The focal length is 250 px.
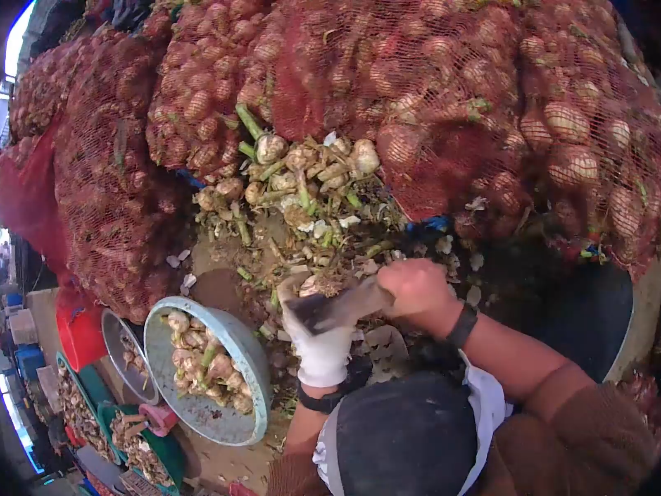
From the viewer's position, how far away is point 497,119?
10.24 inches

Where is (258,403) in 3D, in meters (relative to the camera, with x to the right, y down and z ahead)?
(-0.134, 0.287, 0.392)

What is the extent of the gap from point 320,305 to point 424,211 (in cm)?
24.8

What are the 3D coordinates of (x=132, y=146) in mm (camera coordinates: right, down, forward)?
(-392, -203, 357)

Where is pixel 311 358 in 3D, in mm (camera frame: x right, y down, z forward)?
(-22, 125, 268)

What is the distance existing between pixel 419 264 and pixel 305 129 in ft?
0.991

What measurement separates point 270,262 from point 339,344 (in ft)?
1.109

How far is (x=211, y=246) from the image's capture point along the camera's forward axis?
59.3 cm

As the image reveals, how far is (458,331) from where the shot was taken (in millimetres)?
262

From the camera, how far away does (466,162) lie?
27.6cm

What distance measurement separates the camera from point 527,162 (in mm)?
244

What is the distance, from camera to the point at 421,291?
27.5 centimetres

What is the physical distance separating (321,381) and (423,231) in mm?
340

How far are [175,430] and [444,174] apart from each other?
121.7cm

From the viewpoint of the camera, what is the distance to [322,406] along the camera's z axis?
10.44 inches

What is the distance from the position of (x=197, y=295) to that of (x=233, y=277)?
0.135m

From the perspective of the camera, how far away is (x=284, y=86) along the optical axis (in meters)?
0.378

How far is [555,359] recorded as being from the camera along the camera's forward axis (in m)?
0.193
